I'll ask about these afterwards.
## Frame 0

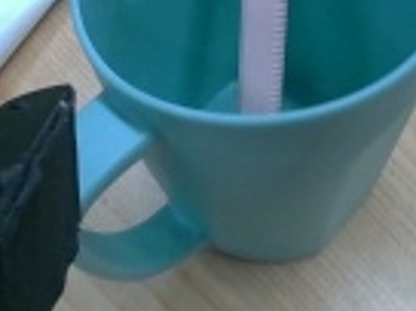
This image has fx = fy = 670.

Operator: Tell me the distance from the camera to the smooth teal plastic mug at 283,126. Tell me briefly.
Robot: Roughly 12.7 centimetres from the viewpoint.
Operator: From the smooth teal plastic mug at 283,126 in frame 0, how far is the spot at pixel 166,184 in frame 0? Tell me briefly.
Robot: Around 5.6 centimetres.
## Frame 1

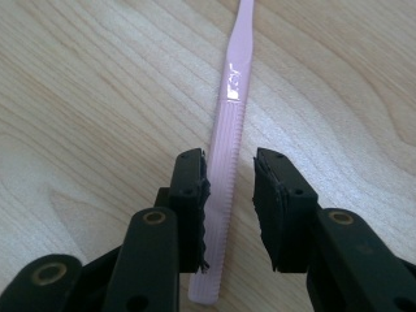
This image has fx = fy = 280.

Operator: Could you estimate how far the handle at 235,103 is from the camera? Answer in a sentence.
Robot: Its depth is about 12.9 centimetres.
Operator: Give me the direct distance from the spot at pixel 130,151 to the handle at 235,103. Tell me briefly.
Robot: Looks like 5.3 centimetres.
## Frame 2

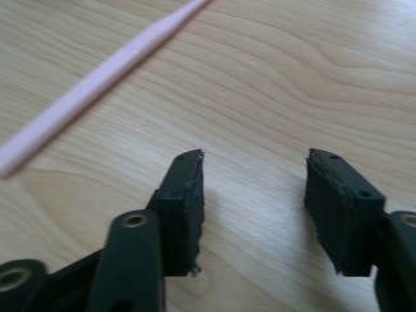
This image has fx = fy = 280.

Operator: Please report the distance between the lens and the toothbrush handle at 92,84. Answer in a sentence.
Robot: It's 15.3 centimetres away.
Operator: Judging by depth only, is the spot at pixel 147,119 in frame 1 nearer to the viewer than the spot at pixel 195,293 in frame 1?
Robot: no
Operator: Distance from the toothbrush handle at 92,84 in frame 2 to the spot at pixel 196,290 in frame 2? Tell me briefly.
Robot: roughly 11.5 centimetres
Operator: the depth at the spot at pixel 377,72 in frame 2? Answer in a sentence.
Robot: It's 13.4 centimetres away.
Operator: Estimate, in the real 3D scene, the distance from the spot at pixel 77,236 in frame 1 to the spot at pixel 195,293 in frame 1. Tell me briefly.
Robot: About 6.2 centimetres, straight-line.
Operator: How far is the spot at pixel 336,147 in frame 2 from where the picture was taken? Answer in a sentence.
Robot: That's 11.9 centimetres.
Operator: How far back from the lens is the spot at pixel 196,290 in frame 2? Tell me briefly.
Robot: Estimated at 10.2 centimetres.
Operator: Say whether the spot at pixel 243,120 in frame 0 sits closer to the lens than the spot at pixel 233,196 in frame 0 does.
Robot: yes
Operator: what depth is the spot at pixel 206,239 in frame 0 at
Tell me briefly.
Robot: Approximately 20.2 centimetres.
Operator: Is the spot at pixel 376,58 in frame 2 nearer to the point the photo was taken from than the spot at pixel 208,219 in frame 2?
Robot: no
